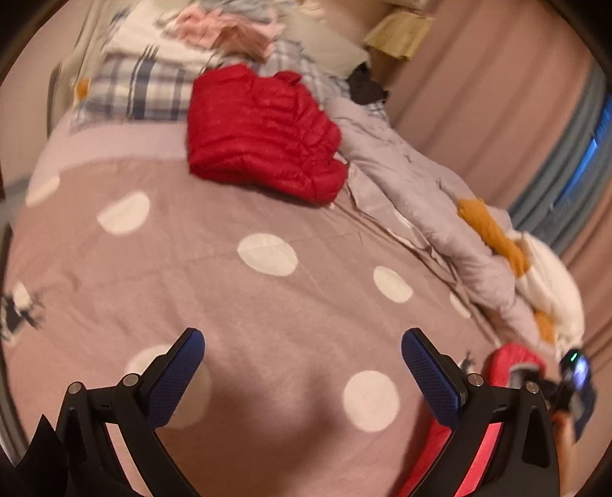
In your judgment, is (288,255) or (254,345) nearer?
(254,345)

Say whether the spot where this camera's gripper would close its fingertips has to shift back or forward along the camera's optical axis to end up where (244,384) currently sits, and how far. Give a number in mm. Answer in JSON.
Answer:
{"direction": "forward", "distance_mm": 31}

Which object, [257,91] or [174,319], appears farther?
[257,91]

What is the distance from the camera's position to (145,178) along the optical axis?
9.97 inches

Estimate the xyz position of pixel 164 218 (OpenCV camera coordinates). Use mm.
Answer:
(-159, -50, 229)

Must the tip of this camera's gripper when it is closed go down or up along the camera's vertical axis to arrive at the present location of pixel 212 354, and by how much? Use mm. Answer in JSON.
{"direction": "down", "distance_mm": 38}

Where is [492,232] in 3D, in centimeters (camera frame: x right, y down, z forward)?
(53.8, -8.8, 52.2)

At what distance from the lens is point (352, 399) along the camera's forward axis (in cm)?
18.8

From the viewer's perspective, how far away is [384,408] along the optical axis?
0.631ft

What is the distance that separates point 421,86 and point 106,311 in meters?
1.58

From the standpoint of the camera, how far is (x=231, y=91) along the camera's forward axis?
32.3 centimetres

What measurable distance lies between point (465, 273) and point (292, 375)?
43.0 cm

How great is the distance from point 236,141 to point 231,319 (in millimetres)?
235

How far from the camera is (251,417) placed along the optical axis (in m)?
0.15

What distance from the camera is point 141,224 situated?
0.21m

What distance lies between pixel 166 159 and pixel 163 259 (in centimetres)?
20.3

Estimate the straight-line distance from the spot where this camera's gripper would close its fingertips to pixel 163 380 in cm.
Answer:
8.3

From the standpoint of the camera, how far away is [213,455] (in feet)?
0.37

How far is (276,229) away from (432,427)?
0.987 ft

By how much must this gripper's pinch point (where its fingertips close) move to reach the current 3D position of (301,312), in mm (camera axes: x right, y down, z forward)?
(-4, 15, 102)

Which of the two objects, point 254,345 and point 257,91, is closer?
point 254,345

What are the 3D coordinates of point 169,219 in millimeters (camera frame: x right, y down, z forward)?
(-154, -49, 232)

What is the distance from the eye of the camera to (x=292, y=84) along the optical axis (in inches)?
15.22

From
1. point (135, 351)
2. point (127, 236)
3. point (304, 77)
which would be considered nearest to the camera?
point (135, 351)

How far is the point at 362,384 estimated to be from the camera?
0.20 metres

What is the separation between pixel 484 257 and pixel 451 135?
3.188 ft

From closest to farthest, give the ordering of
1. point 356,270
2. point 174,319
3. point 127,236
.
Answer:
point 174,319, point 127,236, point 356,270
